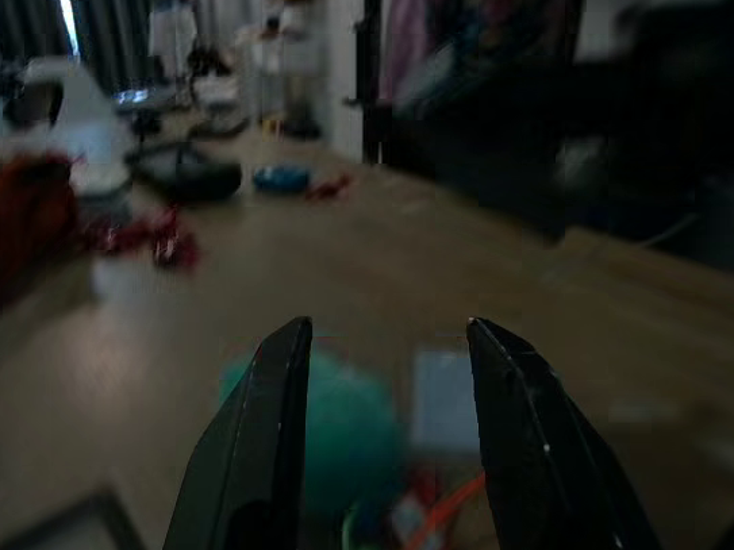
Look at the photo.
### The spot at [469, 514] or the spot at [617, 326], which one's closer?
The spot at [469, 514].

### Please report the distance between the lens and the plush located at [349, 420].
22.9 cm.

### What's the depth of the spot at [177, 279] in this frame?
44.2 cm.

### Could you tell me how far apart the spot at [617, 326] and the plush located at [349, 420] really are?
24.1 cm.

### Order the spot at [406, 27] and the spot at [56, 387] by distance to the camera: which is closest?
The spot at [56, 387].

